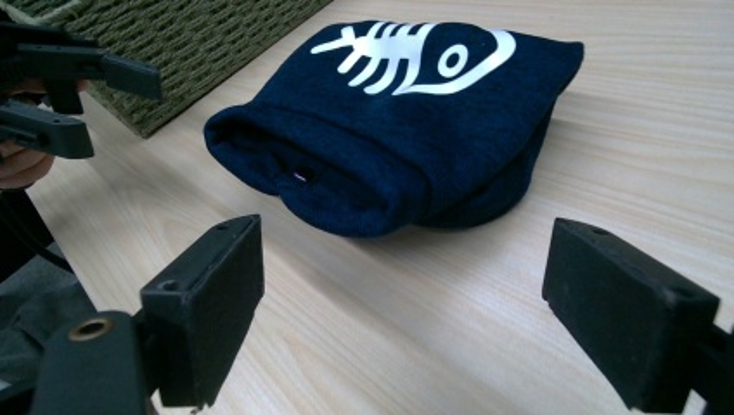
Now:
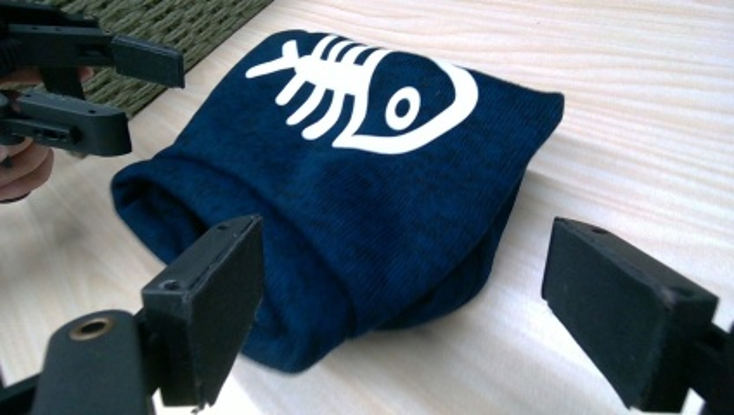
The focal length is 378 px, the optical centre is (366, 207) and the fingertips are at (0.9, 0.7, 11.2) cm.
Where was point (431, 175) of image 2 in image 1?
[481, 103]
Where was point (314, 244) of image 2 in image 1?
[392, 146]
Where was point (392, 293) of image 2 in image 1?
[458, 177]
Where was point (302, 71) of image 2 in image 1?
[358, 48]
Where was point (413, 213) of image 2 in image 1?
[468, 130]
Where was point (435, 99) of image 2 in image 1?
[481, 49]
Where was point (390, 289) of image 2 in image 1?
[457, 174]
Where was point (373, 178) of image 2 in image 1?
[433, 108]
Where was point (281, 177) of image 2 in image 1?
[353, 113]
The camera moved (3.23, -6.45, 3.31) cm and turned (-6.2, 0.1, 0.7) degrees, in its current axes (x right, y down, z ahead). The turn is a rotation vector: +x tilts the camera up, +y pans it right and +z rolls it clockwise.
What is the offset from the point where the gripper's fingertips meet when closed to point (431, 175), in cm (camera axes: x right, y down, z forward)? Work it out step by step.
In image 1: (481, 103)
Lens distortion: small
Without the rotation = (481, 103) rotated by (6.2, -0.1, -0.7) degrees = (483, 56)
Disparity in y = 56 - 175 = -119 px
Pixels from centre = 56 - 207 = -151 px
Depth = (focal length * move down - pixels from centre * move ahead) / disparity = (378 * (-6.45) - (-151) * 3.31) / (-119) = (-2438.1 - (-499.81)) / (-119) = -1938.29 / (-119) = 16.3 cm
Right of the camera = (x - centre x) * depth / focal length = (431 - 366) * 16.3 / 378 = 2.8 cm
Down from the camera = (y - centre y) * depth / focal length = (175 - 207) * 16.3 / 378 = -1.4 cm
Offset = (right, down, depth) - fingertips = (2.8, -1.4, 16.3) - (0.9, 0.7, 11.2) = (1.9, -2.1, 5.1) cm
Between the fingers? no
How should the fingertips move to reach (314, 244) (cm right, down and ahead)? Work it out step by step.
In image 1: (392, 146)
Lens distortion: small
Without the rotation = (392, 146) rotated by (6.2, -0.1, -0.7) degrees = (391, 103)
Disparity in y = 103 - 244 = -141 px
Pixels from centre = 103 - 207 = -104 px
Depth = (focal length * move down - pixels from centre * move ahead) / disparity = (378 * (-6.45) - (-104) * 3.31) / (-141) = (-2438.1 - (-344.24)) / (-141) = -2093.86 / (-141) = 14.9 cm
Right of the camera = (x - centre x) * depth / focal length = (314 - 366) * 14.9 / 378 = -2.0 cm
Down from the camera = (y - centre y) * depth / focal length = (244 - 207) * 14.9 / 378 = 1.5 cm
Offset = (right, down, depth) - fingertips = (-2.0, 1.5, 14.9) - (0.9, 0.7, 11.2) = (-2.9, 0.8, 3.7) cm
Between the fingers? no
